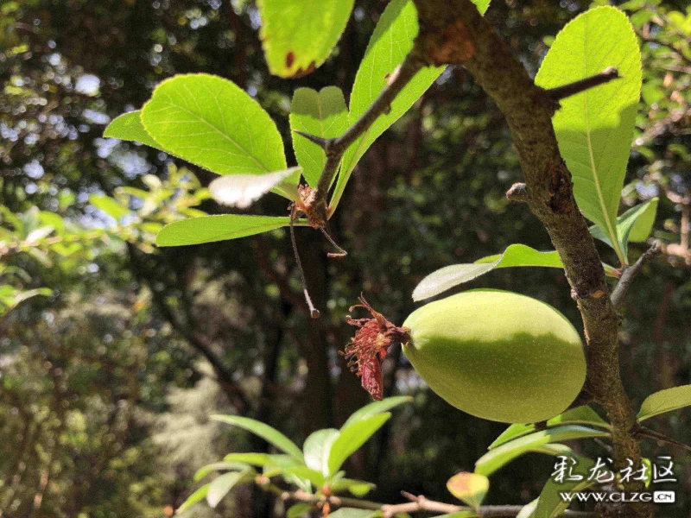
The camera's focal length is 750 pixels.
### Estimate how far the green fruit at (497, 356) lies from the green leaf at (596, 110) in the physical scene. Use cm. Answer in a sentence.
It's about 6.8 cm.

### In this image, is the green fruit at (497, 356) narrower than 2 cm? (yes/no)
no

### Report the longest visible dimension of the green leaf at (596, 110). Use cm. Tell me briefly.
Probably 6.5 cm.

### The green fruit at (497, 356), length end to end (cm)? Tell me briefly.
4.9 cm end to end.

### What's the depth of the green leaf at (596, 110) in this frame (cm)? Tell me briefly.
19.4 cm from the camera.

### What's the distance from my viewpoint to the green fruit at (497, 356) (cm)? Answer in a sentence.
The green fruit at (497, 356) sits about 19.3 cm away.

